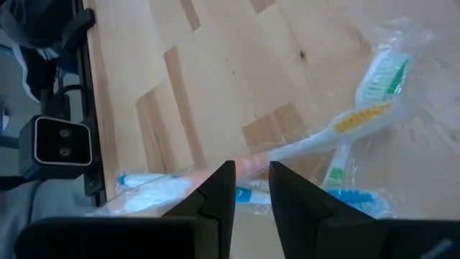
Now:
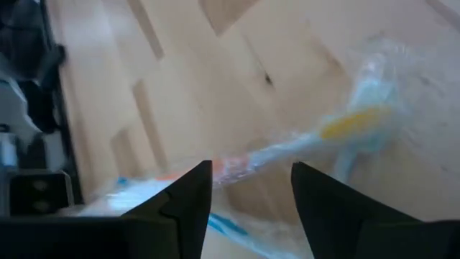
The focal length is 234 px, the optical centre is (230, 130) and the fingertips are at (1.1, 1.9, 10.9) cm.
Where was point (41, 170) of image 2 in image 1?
[65, 120]
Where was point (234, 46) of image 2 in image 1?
[272, 24]
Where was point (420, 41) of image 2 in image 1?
[437, 23]
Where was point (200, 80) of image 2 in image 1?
[235, 51]
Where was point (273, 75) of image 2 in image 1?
[307, 51]
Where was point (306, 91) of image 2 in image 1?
[336, 66]
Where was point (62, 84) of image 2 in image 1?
[88, 45]
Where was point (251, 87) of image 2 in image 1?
[285, 61]
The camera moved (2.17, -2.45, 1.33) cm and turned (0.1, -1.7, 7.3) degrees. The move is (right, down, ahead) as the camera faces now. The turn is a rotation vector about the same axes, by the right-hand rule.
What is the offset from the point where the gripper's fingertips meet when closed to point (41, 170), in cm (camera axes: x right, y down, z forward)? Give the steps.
In image 1: (65, 120)
Lens distortion: small
Corrected for the turn = (65, 120) rotated by (-0.1, 1.7, -7.3) degrees = (75, 141)
Parallax in x = 75 − 41 = 34 px
Pixels from centre = 75 − 230 = -155 px
Depth = (focal length × move right − pixels from centre × move ahead) ÷ parallax = (234 × 2.17 − (-155) × 1.33) ÷ 34 = (507.78 − (-206.15)) ÷ 34 = 713.93 ÷ 34 = 21.0 cm
Right of the camera ≈ -17.2 cm
Down from the camera ≈ 3.6 cm
From the fingertips = (right, down, depth) − fingertips = (-17.2, 3.6, 21.0) − (1.1, 1.9, 10.9) = (-18.3, 1.7, 10.1) cm
Between the fingers? no
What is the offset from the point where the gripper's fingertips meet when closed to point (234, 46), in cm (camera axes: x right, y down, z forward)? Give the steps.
In image 1: (272, 24)
Lens distortion: small
Corrected for the turn = (272, 24) rotated by (-0.1, 1.7, -7.3) degrees = (265, 19)
Parallax in x = 265 − 234 = 31 px
Pixels from centre = 265 − 230 = 35 px
Depth = (focal length × move right − pixels from centre × move ahead) ÷ parallax = (234 × 2.17 − 35 × 1.33) ÷ 31 = (507.78 − 46.55) ÷ 31 = 461.23 ÷ 31 = 14.9 cm
Right of the camera = (x − centre x) × depth ÷ focal length = (234 − 230) × 14.9 ÷ 234 = 0.3 cm
Down from the camera = (y − centre y) × depth ÷ focal length = (46 − 130) × 14.9 ÷ 234 = -5.3 cm
From the fingertips = (right, down, depth) − fingertips = (0.3, -5.3, 14.9) − (1.1, 1.9, 10.9) = (-0.8, -7.2, 4.0) cm
Between the fingers? no
